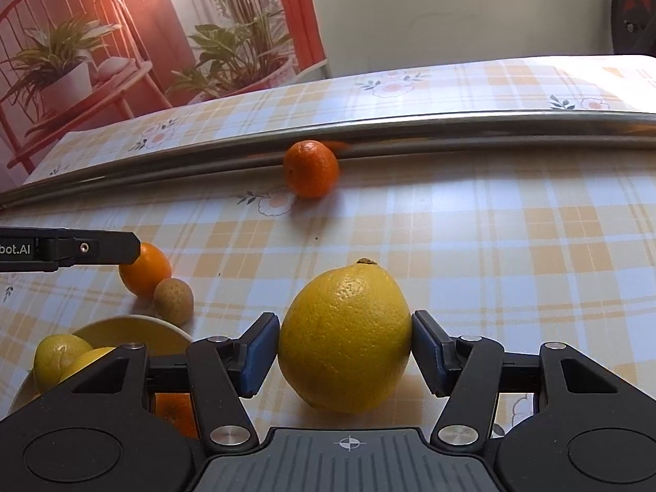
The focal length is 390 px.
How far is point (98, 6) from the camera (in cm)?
67.0
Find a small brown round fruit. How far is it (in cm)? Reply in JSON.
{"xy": [174, 302], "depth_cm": 21.4}
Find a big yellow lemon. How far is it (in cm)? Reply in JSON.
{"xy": [345, 341], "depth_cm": 11.6}
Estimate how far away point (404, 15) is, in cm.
117.0
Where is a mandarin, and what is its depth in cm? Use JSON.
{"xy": [311, 169], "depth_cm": 25.0}
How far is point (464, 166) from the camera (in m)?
0.257
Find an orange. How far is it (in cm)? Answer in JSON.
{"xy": [176, 413], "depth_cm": 13.7}
